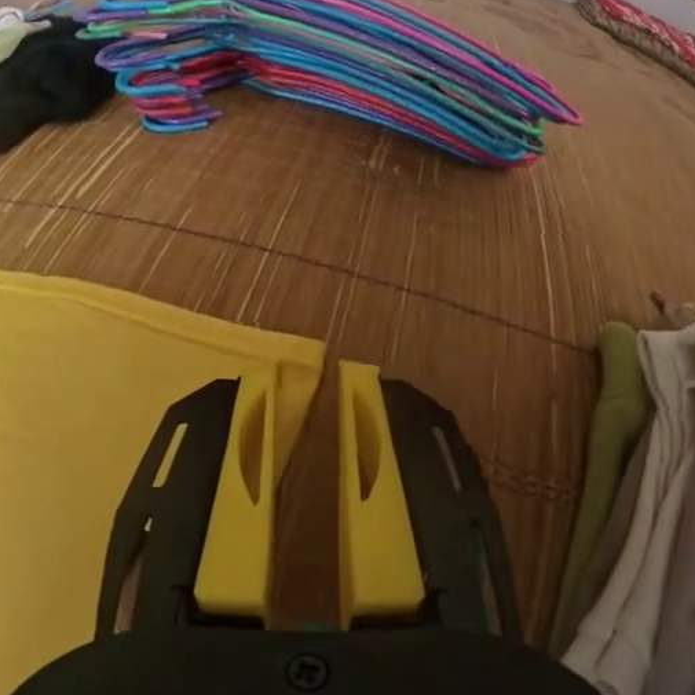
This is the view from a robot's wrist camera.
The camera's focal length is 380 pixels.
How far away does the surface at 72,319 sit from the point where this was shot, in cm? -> 21.6
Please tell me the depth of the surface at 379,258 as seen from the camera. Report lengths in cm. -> 27.3
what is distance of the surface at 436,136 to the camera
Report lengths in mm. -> 326
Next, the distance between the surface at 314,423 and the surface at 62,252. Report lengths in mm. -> 232
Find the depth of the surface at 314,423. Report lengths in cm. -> 21.1
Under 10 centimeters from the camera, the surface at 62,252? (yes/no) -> no
